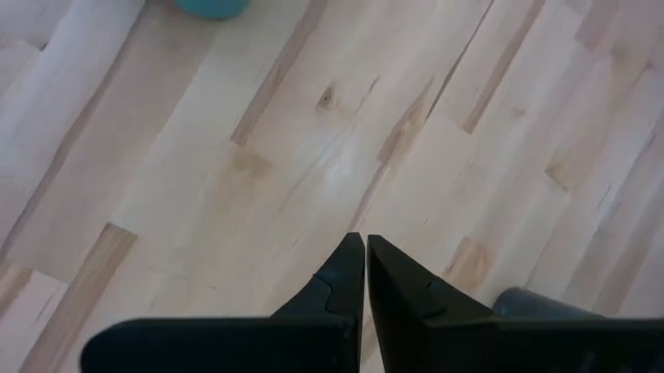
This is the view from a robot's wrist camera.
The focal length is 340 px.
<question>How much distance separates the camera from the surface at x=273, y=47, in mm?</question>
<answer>257 mm</answer>
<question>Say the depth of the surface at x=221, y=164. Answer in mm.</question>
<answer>257 mm</answer>
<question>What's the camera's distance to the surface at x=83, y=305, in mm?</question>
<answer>244 mm</answer>
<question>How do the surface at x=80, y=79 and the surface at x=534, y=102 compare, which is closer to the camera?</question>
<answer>The surface at x=80, y=79</answer>
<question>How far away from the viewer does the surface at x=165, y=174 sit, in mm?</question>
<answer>248 mm</answer>
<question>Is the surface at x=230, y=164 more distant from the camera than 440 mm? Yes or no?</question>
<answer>No</answer>
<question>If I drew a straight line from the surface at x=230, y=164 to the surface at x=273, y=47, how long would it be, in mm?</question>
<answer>96 mm</answer>
